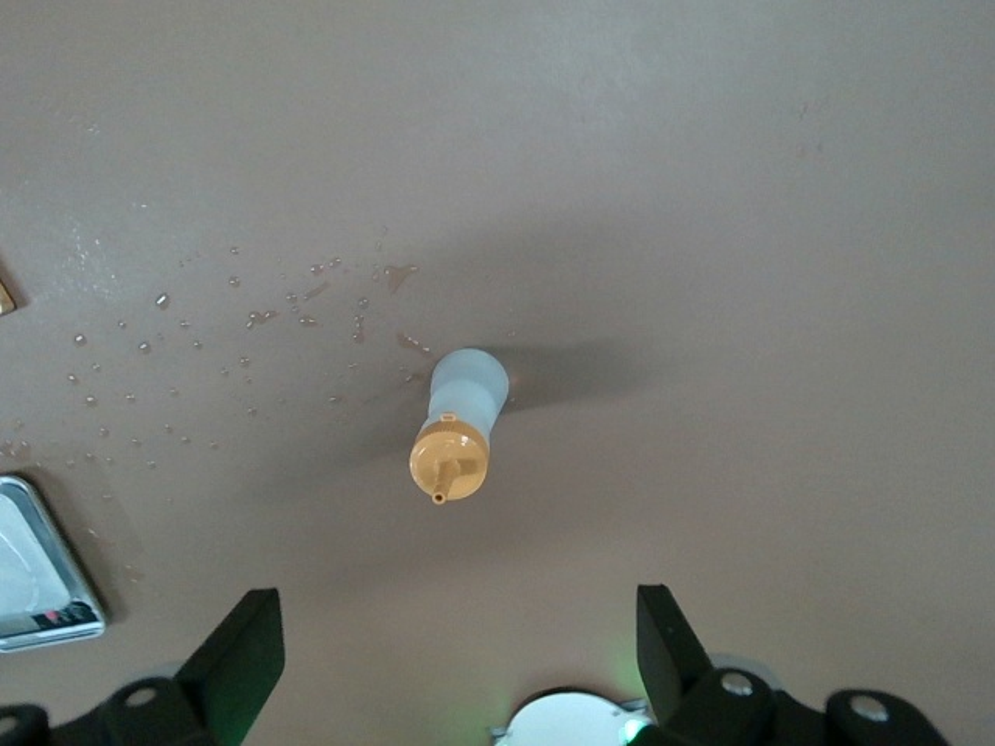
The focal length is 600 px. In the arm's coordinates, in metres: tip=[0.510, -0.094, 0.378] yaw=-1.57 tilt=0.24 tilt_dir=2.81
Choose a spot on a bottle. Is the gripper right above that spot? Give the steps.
Bottle: at (451, 454)
Spot straight below the gripper: (519, 293)
Offset right in the image ≈ -0.039 m
Offset up in the image ≈ -0.074 m
Image right, in the arm's axes = (cos(yaw), sin(yaw)) = (cos(-1.57), sin(-1.57)) = (0.001, -1.000)
Image up, in the arm's axes = (-sin(yaw), cos(yaw)) = (1.000, 0.001)
Move = offset right × image right + offset up × image up = -0.039 × (0.001, -1.000) + (-0.074) × (1.000, 0.001) = (-0.074, 0.039) m
Target = tip + move = (0.510, -0.094) + (-0.074, 0.039) = (0.436, -0.055) m
Distance to move = √((-0.074)² + 0.039²) = 0.084 m
Lined up (within 0.02 m)? 0.084 ≥ 0.02, so no
